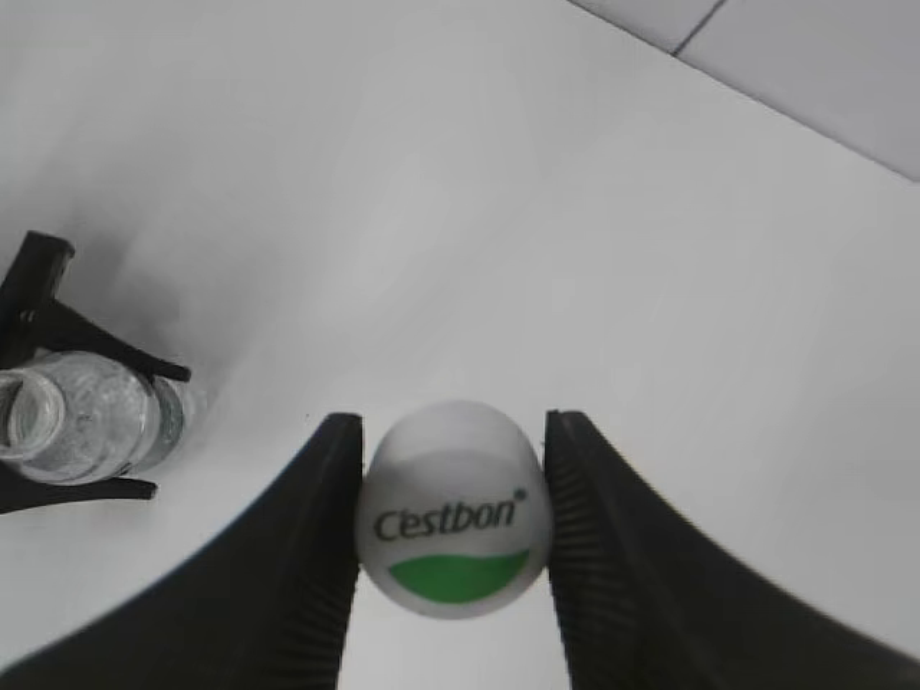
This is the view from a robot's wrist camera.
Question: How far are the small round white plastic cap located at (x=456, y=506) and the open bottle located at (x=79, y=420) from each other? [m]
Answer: ~0.249 m

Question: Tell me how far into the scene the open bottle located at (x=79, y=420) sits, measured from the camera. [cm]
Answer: ~29.5 cm

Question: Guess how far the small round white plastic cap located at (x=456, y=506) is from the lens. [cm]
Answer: ~10.4 cm

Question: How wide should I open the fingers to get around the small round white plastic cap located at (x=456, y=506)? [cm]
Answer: ~2.9 cm

